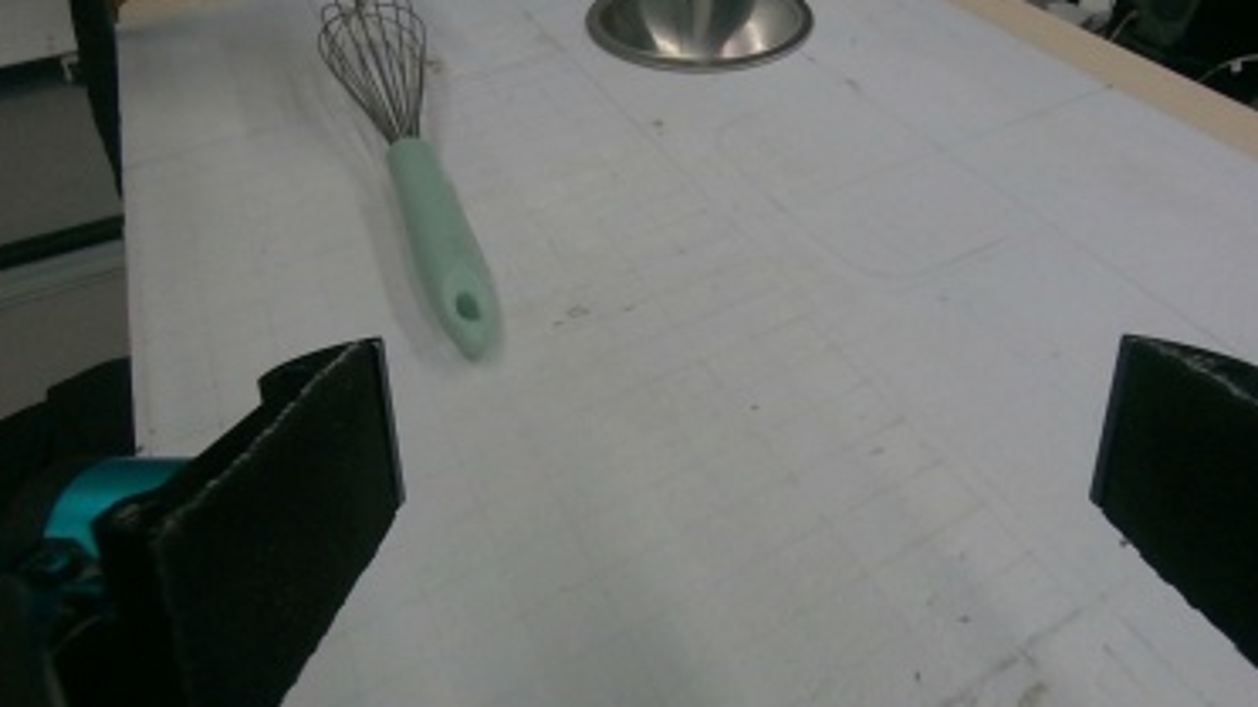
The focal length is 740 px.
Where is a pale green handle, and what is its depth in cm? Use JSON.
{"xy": [448, 262], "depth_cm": 28.6}
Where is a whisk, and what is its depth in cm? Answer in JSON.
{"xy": [373, 35], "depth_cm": 47.4}
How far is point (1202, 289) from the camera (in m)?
0.30
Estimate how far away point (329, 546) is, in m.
0.07
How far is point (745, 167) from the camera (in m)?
0.36
